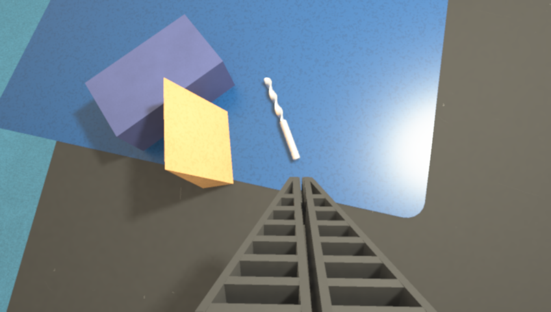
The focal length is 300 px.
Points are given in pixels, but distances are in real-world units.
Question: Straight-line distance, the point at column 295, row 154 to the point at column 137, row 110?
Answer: 5.0 inches

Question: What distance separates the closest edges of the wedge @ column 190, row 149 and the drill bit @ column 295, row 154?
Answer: 1.6 inches

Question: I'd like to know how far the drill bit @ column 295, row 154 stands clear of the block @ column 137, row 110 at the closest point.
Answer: 1.1 inches

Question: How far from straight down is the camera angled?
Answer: 18°

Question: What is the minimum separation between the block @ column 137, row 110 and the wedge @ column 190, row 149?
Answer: 0.2 inches

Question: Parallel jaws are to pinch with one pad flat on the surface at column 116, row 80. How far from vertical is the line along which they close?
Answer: 0°

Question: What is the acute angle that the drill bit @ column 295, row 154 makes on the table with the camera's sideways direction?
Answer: 72°

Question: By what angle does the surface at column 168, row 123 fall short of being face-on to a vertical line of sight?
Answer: 69°

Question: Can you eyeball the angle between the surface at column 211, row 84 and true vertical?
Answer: 0°

